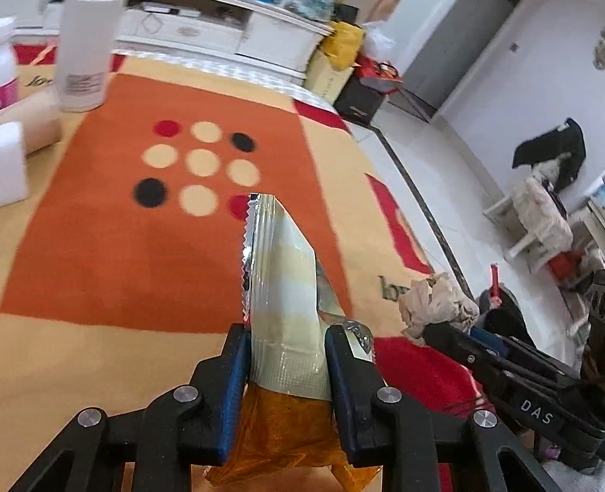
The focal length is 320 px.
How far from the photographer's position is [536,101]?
7.018ft

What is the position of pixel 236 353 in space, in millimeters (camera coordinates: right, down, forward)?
(-20, 33, 95)

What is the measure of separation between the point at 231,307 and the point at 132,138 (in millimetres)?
193

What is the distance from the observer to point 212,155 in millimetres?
300

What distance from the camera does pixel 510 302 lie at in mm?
907

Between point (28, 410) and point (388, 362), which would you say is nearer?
point (28, 410)

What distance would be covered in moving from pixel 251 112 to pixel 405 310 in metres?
0.311

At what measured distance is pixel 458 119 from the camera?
2974 millimetres

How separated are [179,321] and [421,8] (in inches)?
97.32

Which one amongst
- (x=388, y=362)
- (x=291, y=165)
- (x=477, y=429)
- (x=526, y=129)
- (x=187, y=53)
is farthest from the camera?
(x=526, y=129)

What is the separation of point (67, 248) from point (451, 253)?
1620 millimetres

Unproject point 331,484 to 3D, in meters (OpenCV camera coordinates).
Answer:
(0.020, 0.149, 0.162)

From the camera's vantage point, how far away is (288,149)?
371 mm

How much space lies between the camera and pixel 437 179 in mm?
2077

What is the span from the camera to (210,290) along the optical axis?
8.36 inches

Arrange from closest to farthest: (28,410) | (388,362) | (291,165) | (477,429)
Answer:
(477,429) < (28,410) < (388,362) < (291,165)

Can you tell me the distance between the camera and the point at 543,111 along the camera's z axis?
2.081m

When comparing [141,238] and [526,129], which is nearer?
[141,238]

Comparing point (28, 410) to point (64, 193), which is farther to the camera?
point (64, 193)

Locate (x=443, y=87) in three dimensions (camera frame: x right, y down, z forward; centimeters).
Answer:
(184.0, -206.3, 355.6)

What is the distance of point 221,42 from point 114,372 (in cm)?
172.7

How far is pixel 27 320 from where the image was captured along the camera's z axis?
13.7cm

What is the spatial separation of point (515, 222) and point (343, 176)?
2428 millimetres
